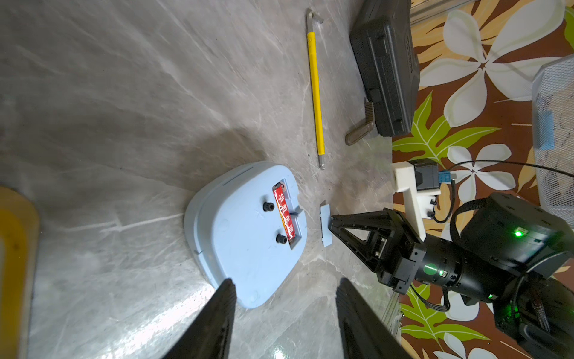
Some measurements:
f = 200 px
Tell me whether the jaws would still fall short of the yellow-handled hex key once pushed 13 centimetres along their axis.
Yes
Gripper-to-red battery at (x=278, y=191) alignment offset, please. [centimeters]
Left 0.6 centimetres and up 0.6 centimetres
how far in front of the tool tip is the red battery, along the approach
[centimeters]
7.7 centimetres
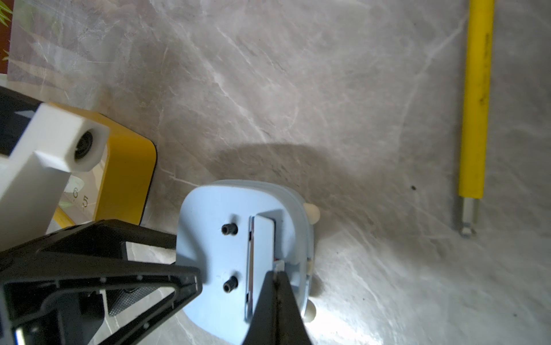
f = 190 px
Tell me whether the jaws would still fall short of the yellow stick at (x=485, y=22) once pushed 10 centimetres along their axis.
No
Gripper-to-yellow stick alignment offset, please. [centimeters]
Right 10.7 centimetres and up 10.7 centimetres
